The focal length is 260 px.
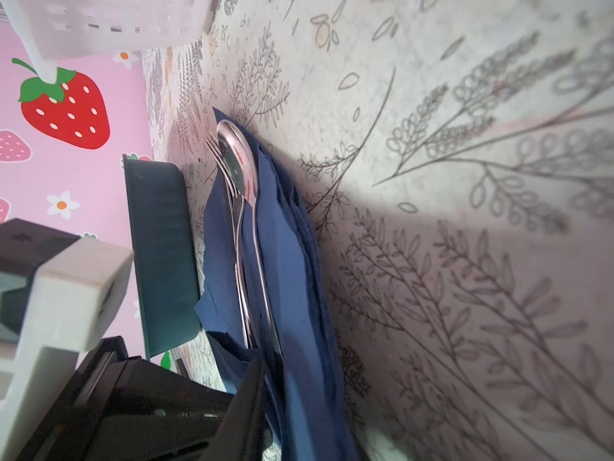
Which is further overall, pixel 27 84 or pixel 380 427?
pixel 27 84

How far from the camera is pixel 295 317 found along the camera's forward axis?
10.1cm

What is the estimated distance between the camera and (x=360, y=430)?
4.02 inches

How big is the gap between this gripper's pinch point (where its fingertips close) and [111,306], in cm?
7.3

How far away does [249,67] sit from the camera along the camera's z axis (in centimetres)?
14.5

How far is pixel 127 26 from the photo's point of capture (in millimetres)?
151

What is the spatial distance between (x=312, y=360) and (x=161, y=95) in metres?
0.488

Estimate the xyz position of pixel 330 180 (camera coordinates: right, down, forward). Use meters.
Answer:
(0.009, -0.018, 0.101)

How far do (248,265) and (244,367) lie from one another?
55mm

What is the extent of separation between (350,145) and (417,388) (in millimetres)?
74

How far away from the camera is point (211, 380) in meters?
0.311

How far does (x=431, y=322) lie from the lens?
74 mm

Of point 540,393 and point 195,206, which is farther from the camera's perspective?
point 195,206

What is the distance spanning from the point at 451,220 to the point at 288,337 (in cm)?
6.9

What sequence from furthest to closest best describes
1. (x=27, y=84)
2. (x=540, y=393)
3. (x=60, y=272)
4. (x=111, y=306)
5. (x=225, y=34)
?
(x=27, y=84)
(x=225, y=34)
(x=111, y=306)
(x=60, y=272)
(x=540, y=393)

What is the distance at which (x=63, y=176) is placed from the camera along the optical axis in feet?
1.874

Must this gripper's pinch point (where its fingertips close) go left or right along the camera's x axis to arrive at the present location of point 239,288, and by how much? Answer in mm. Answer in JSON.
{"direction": "left", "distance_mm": 38}

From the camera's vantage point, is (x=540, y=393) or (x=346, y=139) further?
(x=346, y=139)

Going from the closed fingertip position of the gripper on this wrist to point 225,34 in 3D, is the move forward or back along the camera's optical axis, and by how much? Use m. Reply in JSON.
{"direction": "forward", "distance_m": 0.072}

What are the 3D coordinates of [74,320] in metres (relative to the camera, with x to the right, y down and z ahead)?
(-0.079, 0.029, 0.082)

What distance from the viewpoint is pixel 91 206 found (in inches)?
23.73

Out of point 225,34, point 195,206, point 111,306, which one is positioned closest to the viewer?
point 111,306

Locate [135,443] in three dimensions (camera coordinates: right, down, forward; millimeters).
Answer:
(-72, 84, 104)

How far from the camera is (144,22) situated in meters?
0.154

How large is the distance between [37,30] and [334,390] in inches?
8.40

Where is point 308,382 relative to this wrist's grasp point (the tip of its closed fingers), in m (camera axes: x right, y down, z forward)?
(0.010, 0.000, -0.006)
